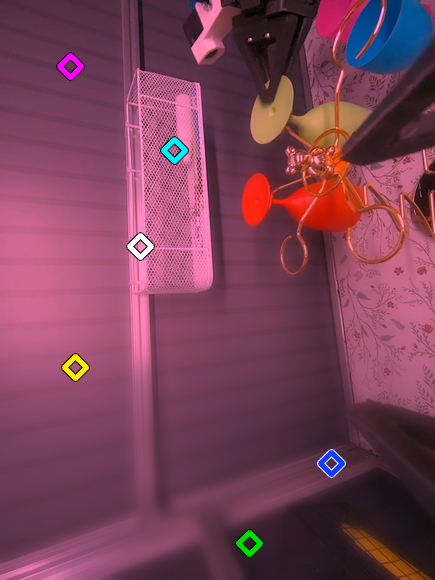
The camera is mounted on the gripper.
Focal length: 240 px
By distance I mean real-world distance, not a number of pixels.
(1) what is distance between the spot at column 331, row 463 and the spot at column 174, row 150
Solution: Roughly 75.4 cm in a straight line.
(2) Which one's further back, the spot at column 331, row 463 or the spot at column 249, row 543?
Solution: That's the spot at column 331, row 463.
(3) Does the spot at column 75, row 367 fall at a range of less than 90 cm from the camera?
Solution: Yep.
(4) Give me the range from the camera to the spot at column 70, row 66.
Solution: 48.6 cm from the camera.
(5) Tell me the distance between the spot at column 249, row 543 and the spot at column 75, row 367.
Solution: Just about 41.5 cm.
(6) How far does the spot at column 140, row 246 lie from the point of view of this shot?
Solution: Roughly 48.1 cm.
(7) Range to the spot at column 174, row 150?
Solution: It's roughly 42.4 cm from the lens.
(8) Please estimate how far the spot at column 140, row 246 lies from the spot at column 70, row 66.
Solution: It comes to 40.0 cm.
